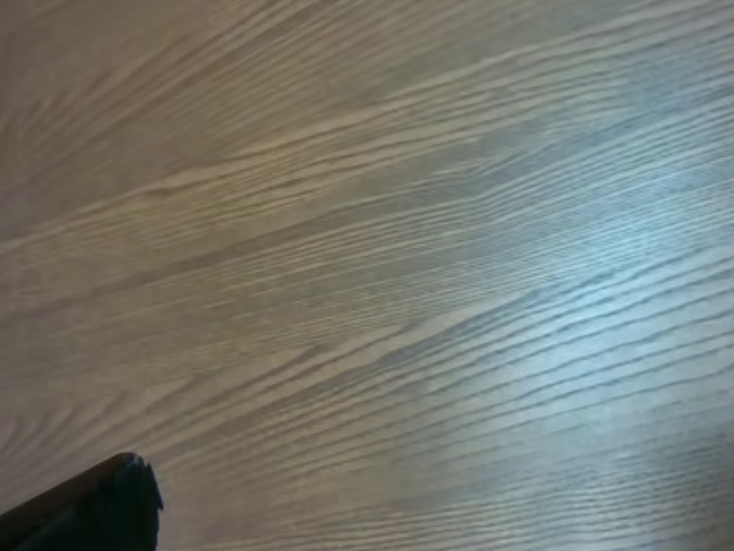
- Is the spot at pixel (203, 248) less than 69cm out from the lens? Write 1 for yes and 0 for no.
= 1
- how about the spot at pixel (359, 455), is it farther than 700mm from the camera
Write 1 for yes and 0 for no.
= 0
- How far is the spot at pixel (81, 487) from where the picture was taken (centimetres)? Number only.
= 8.5
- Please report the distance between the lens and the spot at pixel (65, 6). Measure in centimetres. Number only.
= 63.2
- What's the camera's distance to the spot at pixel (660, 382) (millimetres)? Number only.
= 352
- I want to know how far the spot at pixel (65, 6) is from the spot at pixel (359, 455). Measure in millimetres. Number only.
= 504
